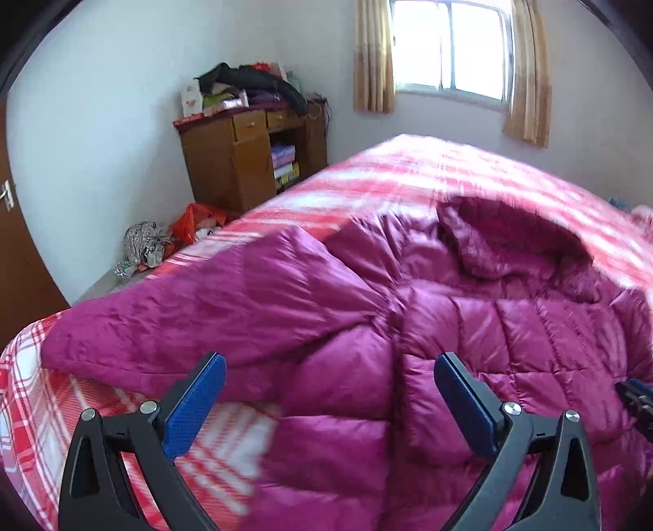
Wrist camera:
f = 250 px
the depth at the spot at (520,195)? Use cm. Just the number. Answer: 46.9
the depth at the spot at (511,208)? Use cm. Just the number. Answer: 24.7
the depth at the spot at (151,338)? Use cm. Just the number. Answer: 17.4
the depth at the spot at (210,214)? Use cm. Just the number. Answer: 144.3
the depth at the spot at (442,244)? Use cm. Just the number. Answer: 23.7
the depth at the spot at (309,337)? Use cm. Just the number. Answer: 15.9
